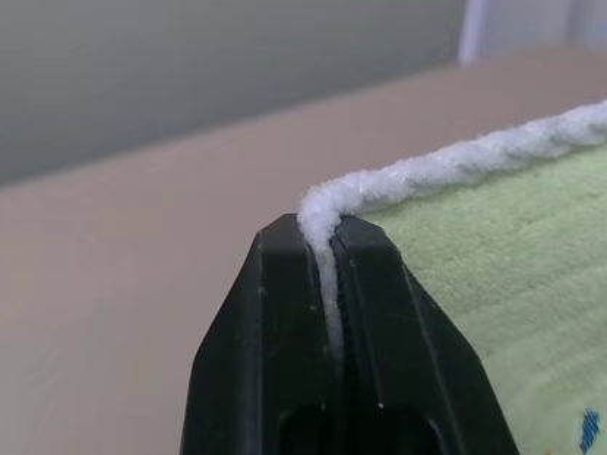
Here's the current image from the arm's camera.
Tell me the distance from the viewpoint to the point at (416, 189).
Maybe 9.6cm.

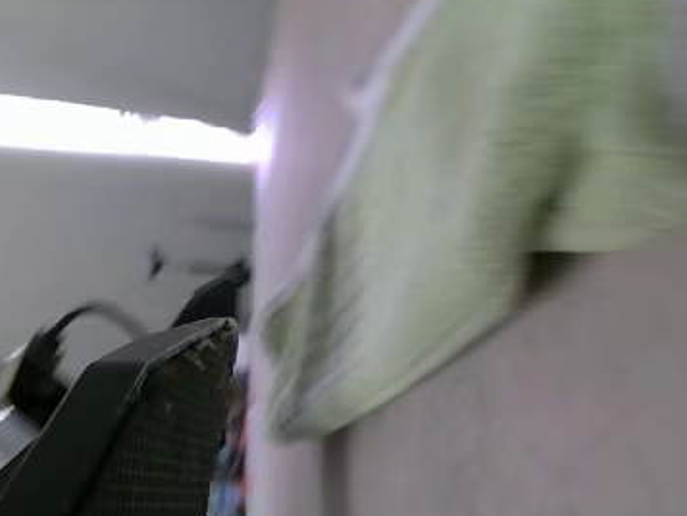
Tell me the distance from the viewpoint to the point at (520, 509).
Maybe 17.7cm.

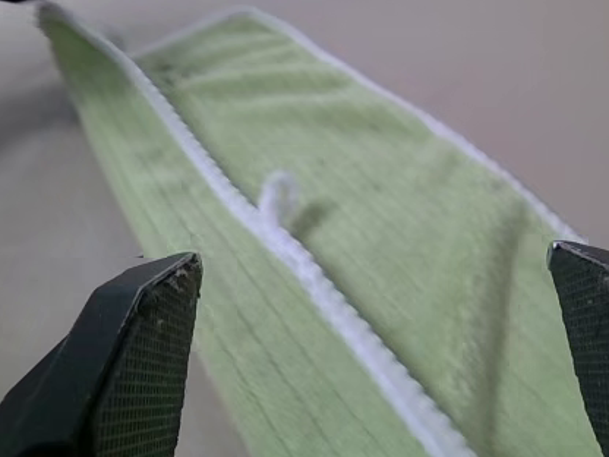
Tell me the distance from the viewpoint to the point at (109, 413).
Maybe 6.2cm.

